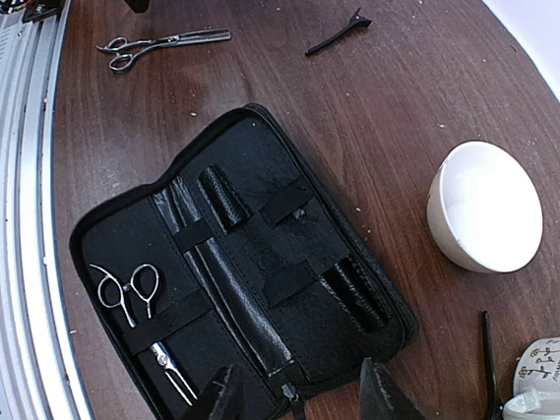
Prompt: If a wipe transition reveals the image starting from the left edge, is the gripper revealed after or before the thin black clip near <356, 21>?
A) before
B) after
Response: A

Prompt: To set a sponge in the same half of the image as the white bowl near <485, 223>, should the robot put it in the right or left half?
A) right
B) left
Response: A

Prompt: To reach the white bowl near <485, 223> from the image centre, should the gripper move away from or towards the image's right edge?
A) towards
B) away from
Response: A

